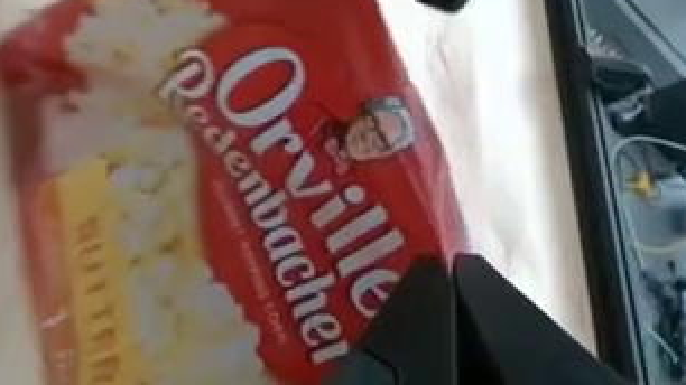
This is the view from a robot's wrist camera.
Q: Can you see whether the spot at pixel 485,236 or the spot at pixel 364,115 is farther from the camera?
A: spot at pixel 485,236
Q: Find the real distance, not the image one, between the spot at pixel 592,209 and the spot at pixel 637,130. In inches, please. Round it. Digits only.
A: 119
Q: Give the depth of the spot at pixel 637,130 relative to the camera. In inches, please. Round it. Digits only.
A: 126
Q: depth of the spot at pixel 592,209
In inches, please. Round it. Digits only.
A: 17
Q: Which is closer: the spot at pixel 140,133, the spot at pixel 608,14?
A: spot at pixel 140,133
